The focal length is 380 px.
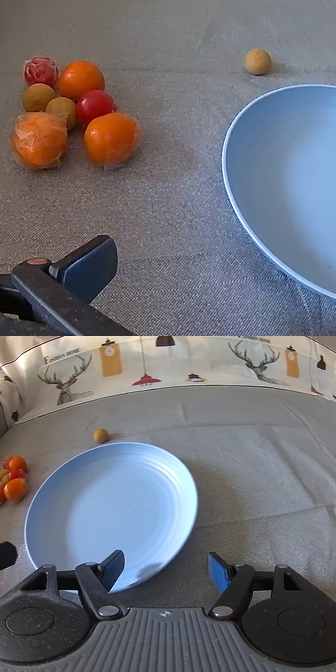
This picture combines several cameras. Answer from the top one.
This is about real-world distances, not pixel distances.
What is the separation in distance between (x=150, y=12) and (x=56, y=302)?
39.6cm

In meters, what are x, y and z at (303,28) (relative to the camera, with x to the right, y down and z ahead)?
(0.161, -0.171, 0.412)

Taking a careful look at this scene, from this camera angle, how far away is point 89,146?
24.8 centimetres

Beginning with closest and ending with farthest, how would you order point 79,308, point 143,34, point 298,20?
point 79,308
point 143,34
point 298,20

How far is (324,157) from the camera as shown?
26.8 centimetres

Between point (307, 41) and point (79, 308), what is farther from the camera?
point (307, 41)

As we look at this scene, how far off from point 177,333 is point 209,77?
0.763ft

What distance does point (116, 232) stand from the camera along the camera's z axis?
0.750 feet

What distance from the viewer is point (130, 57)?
35.3cm

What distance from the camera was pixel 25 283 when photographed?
8.9 cm

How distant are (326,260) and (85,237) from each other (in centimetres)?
14.8

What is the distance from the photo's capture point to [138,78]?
13.07 inches

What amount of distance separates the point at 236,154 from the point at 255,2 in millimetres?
296

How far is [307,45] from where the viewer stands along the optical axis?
0.386 m

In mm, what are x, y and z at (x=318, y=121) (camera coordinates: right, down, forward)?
(123, -38, 289)

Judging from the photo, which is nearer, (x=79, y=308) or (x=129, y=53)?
(x=79, y=308)

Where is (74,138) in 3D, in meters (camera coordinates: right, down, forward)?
(-0.071, -0.022, 0.278)

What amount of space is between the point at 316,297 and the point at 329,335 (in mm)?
25

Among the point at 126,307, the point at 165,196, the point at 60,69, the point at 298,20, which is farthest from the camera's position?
the point at 298,20

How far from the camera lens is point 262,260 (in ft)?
0.703

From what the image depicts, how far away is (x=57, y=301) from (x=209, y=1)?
0.442 metres

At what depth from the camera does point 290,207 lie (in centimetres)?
23.9
